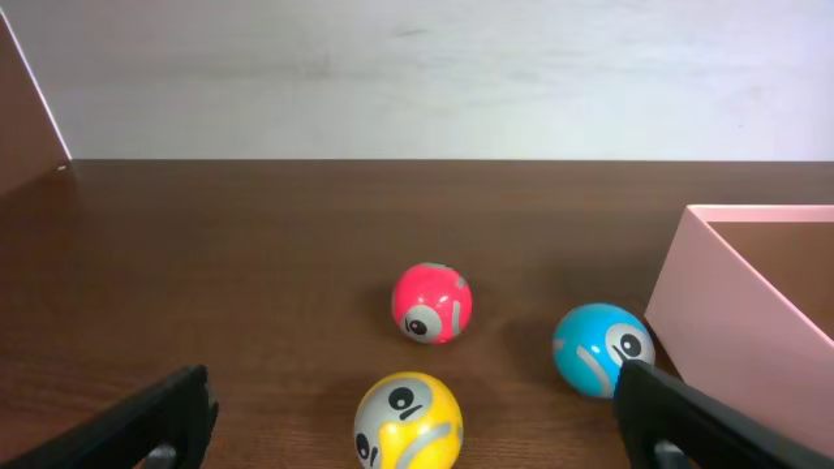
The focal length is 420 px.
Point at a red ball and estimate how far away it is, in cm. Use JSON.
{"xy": [433, 295], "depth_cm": 29.1}
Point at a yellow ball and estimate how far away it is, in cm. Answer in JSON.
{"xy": [409, 418], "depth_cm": 20.3}
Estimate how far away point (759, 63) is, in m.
0.53
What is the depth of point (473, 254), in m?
0.42
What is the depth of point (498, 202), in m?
0.51
